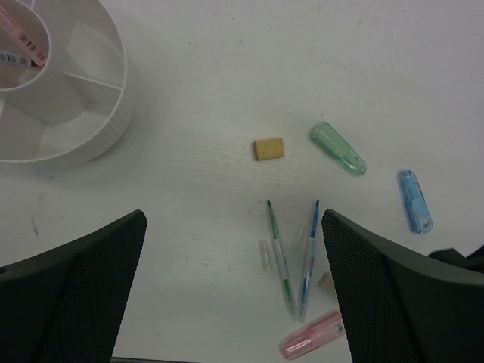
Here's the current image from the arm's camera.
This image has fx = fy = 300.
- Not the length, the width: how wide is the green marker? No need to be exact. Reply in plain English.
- That'd be about 3 cm.
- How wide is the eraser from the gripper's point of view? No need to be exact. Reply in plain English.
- The eraser: about 2 cm.
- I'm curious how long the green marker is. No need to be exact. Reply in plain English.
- It's 9 cm long.
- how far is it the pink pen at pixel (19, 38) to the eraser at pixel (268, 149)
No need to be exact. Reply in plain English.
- approx 23 cm
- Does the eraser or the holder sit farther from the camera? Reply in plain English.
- Looks like the eraser.
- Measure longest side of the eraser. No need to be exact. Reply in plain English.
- Probably 4 cm.
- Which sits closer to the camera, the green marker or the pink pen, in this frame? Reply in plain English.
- The pink pen is in front.
